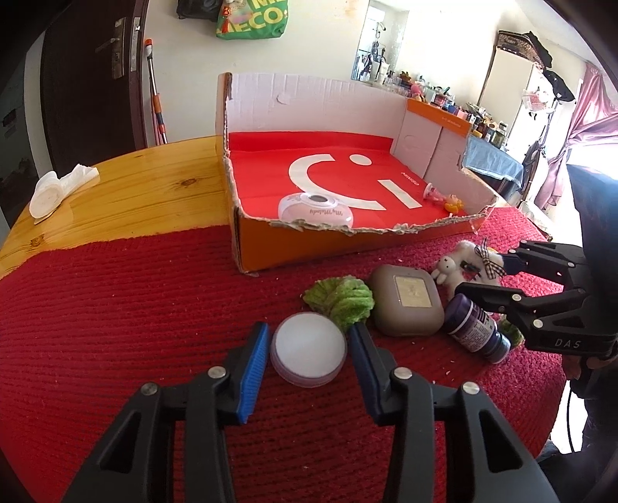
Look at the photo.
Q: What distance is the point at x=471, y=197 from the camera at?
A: about 0.234 m
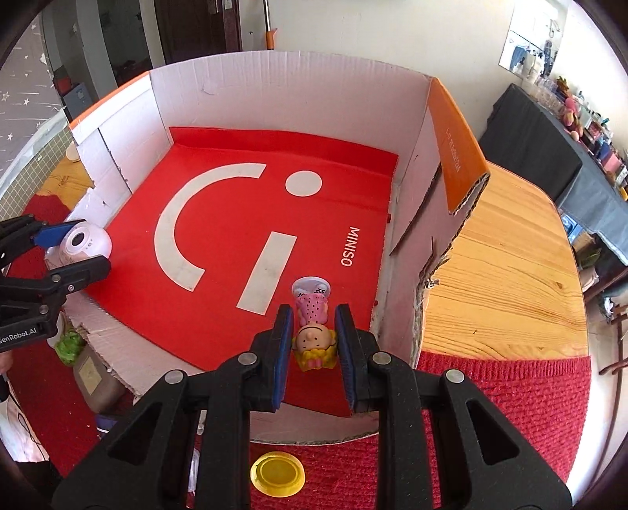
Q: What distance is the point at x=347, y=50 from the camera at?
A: about 0.842 m
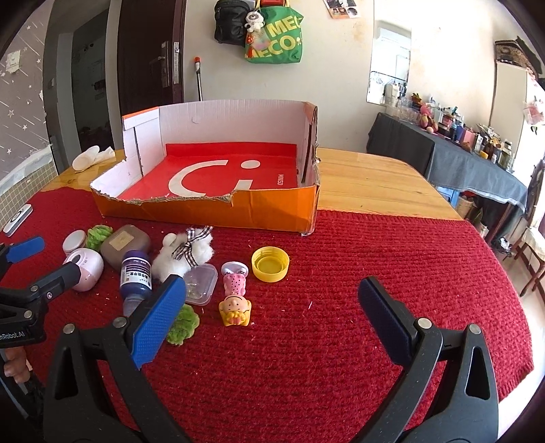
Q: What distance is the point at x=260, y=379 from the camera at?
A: about 0.099 m
